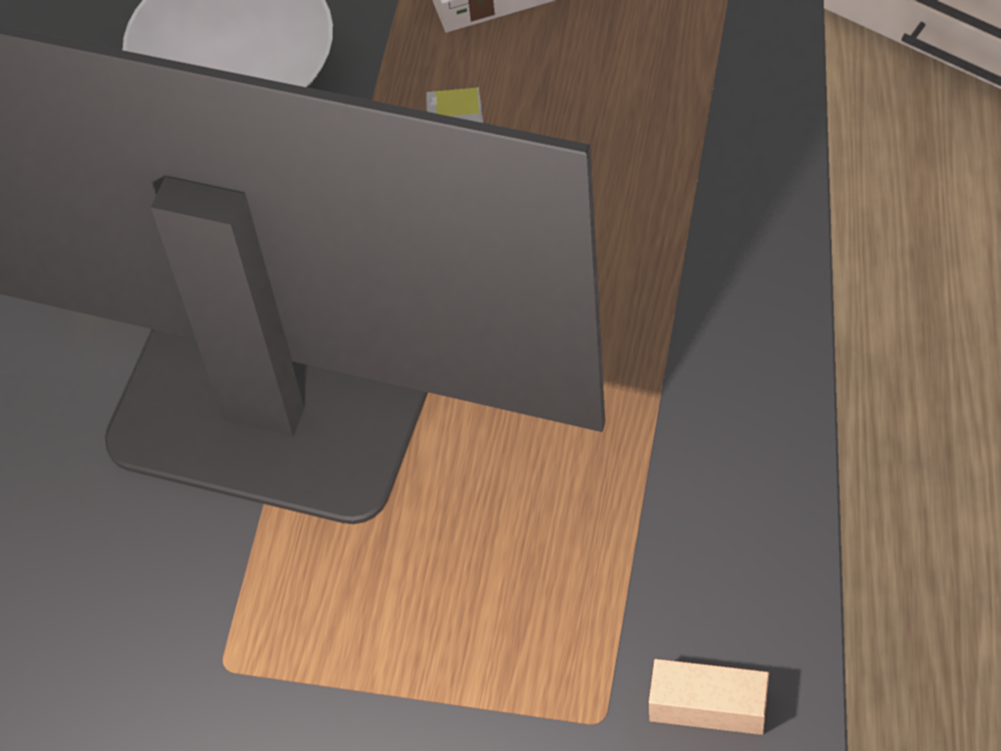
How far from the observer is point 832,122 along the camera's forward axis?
8.875ft

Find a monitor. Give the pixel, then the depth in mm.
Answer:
[294, 265], 1484 mm

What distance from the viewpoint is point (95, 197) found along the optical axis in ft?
4.878

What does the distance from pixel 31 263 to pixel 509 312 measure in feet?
1.215

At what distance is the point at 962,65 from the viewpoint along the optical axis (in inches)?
104.42

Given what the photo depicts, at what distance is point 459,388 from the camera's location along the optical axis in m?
1.560

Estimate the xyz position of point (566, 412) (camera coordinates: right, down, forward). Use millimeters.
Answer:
(46, 25, 1542)

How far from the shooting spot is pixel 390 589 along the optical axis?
158.2 cm

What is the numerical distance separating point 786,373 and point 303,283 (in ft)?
1.254

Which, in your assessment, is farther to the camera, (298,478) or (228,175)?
(298,478)

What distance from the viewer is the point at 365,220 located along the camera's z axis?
1411 millimetres

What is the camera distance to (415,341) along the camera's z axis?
1.522 metres

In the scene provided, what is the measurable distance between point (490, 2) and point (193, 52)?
25.0 cm

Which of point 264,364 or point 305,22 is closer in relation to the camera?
point 264,364

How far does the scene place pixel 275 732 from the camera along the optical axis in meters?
1.532

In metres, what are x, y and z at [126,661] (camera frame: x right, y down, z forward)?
(-0.263, 0.201, 1.568)

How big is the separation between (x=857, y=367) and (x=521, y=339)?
1.116 m

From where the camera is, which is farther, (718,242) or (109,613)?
(718,242)
